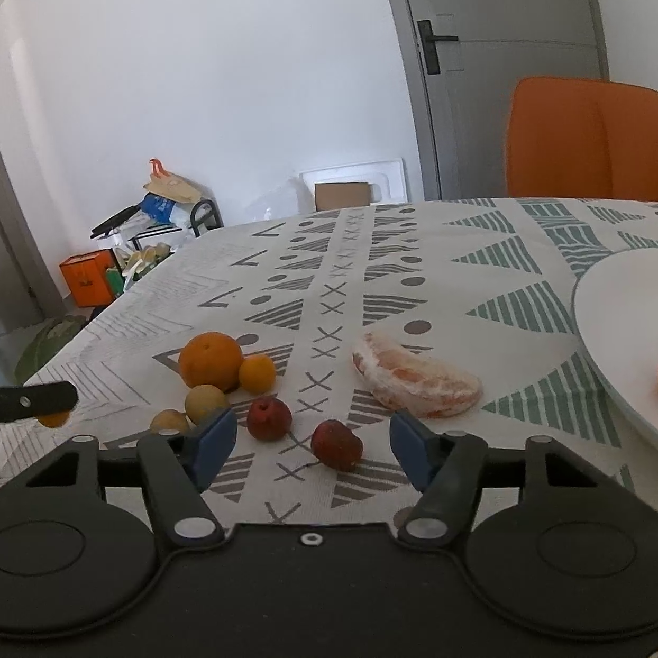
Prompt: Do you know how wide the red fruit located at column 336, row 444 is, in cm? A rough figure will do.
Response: about 3 cm

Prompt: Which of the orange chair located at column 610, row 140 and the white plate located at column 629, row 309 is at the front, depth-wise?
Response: the white plate

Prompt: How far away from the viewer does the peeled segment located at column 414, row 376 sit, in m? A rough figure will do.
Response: about 0.20 m

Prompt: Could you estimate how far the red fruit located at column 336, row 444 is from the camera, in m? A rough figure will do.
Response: about 0.18 m

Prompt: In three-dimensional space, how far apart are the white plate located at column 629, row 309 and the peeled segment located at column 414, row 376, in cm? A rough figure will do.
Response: about 16 cm

